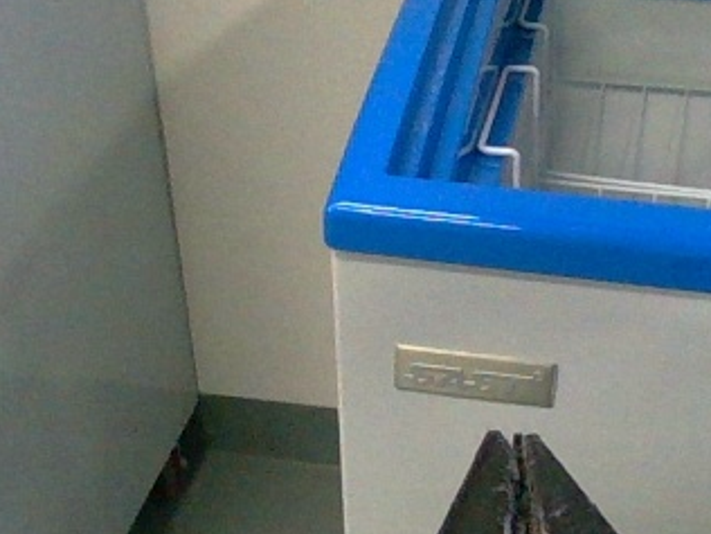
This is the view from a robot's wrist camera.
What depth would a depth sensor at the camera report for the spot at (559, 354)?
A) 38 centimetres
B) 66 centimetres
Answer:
A
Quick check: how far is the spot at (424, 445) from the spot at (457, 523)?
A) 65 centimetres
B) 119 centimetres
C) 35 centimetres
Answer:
C
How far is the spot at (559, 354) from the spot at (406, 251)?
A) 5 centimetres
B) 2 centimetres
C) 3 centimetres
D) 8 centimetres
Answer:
D
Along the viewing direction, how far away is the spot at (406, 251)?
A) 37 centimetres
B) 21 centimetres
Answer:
A
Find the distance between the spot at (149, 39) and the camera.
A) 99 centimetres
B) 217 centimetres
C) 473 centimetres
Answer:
A
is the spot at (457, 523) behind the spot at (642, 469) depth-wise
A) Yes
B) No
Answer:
B
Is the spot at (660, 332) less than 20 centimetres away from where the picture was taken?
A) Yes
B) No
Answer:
B
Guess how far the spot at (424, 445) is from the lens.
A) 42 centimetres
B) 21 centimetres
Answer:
A
